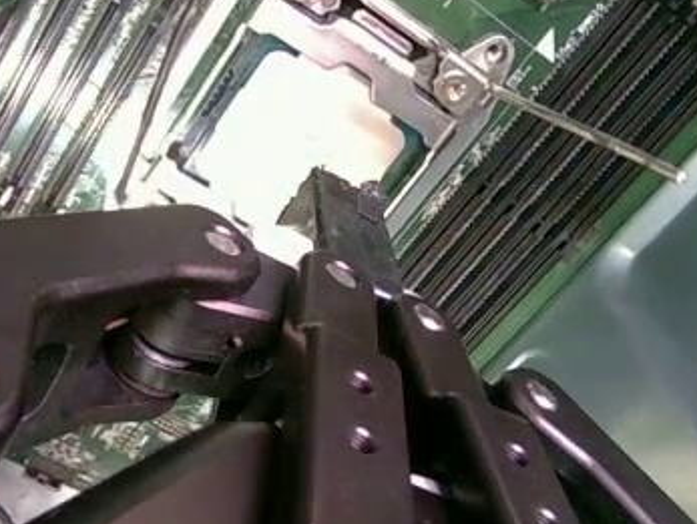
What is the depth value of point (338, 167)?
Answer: About 205mm.
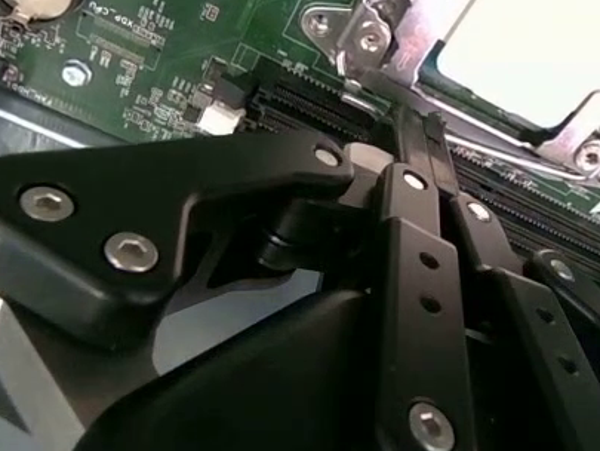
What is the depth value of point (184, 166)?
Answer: About 93mm.
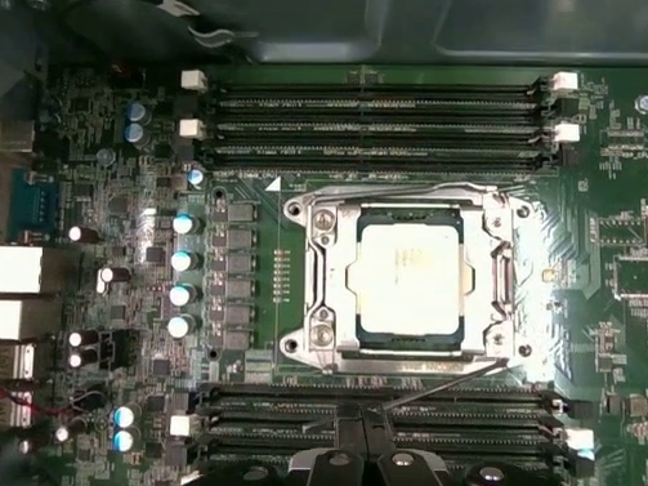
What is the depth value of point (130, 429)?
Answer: About 206mm.
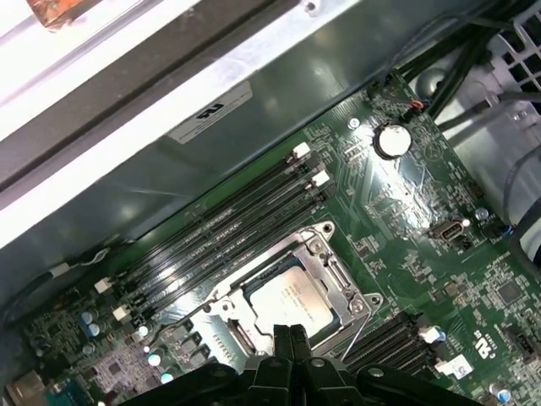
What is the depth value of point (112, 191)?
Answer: About 119mm.
